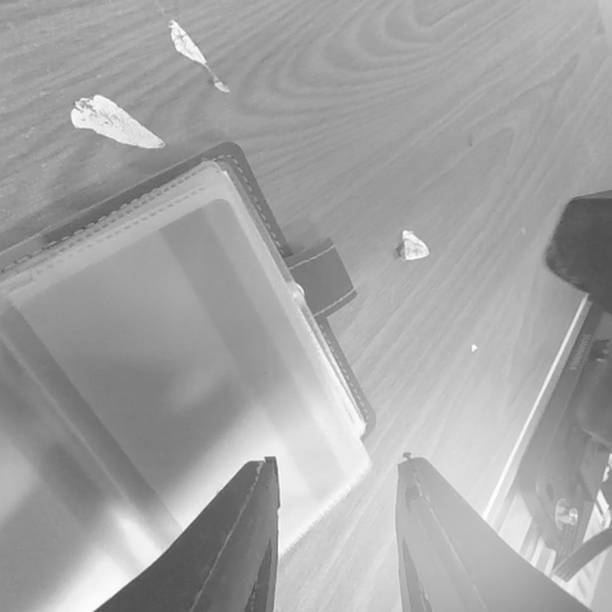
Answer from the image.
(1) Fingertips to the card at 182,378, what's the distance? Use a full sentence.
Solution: The card at 182,378 sits 0.044m from the gripper's fingertips.
